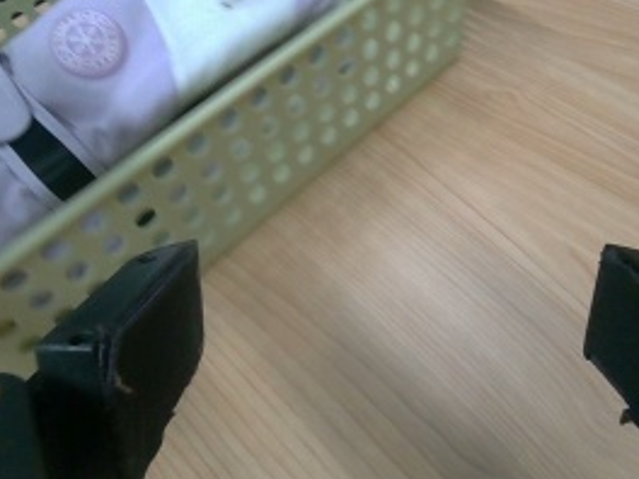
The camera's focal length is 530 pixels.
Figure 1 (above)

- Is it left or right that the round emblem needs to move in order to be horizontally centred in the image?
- right
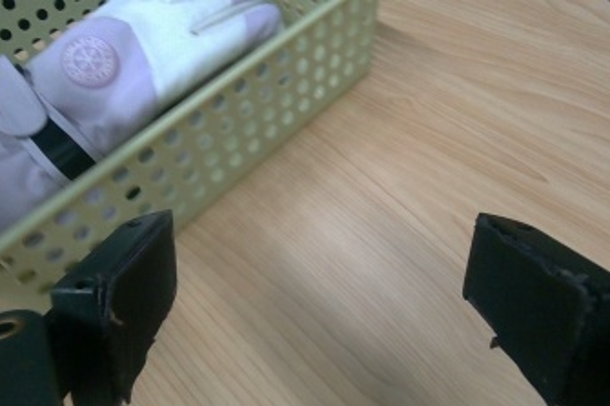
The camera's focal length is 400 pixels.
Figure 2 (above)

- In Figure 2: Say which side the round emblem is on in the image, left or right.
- left
